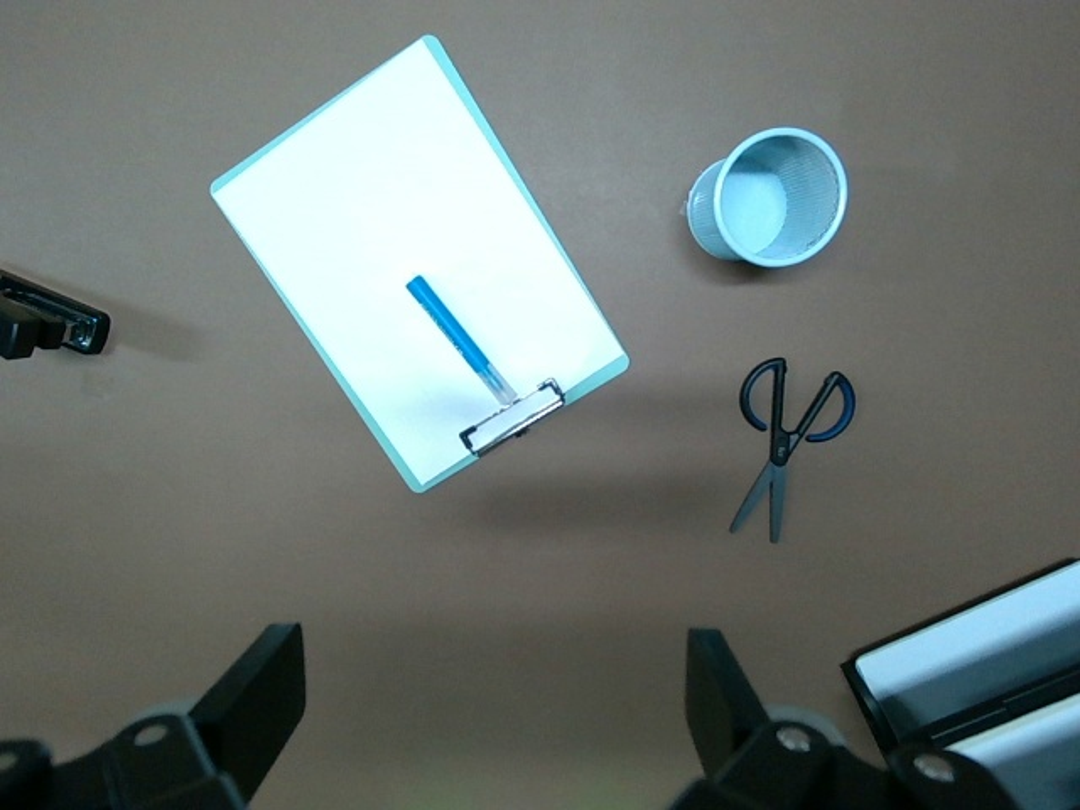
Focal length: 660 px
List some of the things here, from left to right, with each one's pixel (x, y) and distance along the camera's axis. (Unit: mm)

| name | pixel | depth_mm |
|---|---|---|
| black stapler | [32, 316] | 486 |
| blue clipboard | [400, 176] | 527 |
| blue marker | [421, 291] | 533 |
| scissors | [772, 478] | 569 |
| blue mesh pen cup | [780, 196] | 517 |

